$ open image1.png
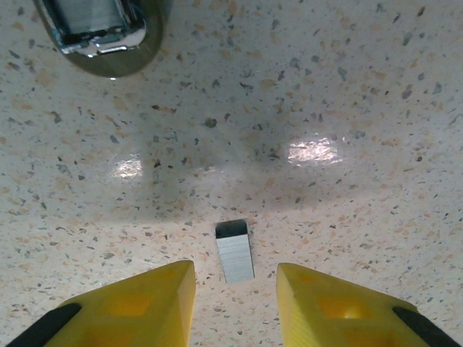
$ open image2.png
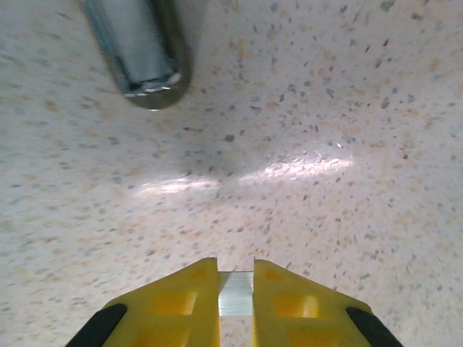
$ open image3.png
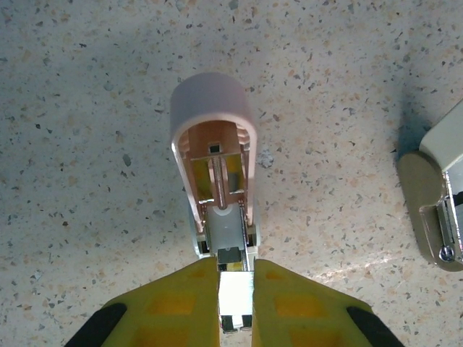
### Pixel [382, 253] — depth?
14.1 cm

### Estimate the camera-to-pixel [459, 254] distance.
12.6 cm

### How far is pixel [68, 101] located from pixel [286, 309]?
12.2 cm

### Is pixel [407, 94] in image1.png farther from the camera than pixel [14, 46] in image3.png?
no

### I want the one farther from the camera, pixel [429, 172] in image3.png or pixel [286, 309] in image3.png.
pixel [429, 172] in image3.png

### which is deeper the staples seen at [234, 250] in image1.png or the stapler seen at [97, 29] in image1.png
the staples

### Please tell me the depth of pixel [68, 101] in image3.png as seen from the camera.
12.5 cm

